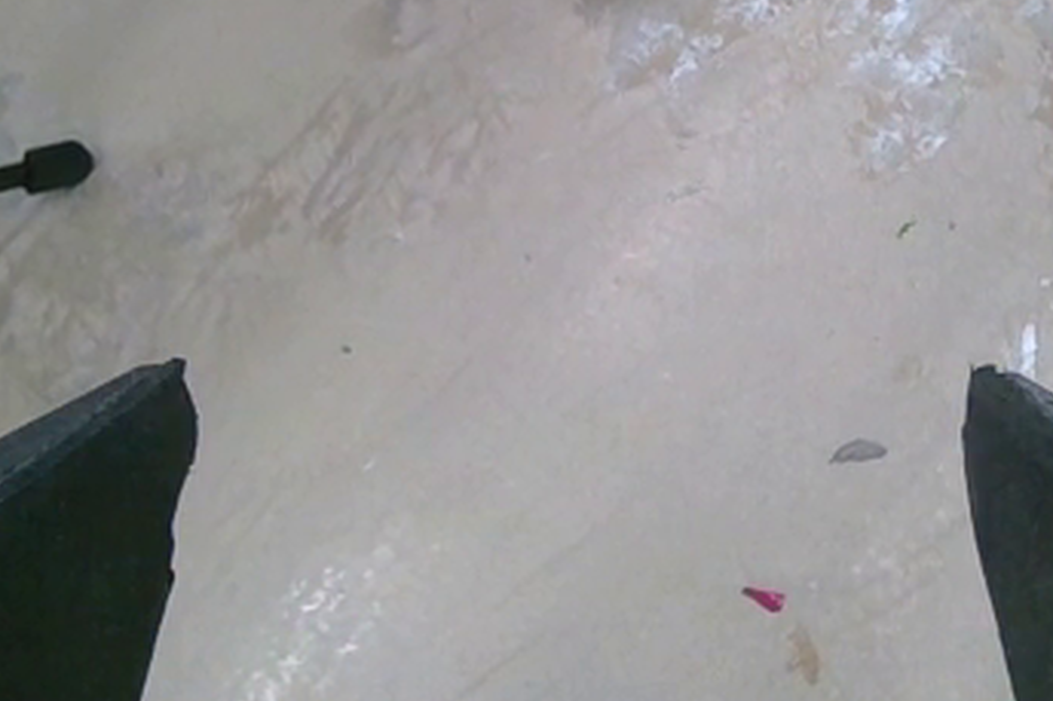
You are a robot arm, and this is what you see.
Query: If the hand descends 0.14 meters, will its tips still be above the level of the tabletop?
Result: yep
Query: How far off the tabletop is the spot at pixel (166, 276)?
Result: It's 0.000 meters up.
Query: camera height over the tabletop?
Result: It's 0.355 meters up.
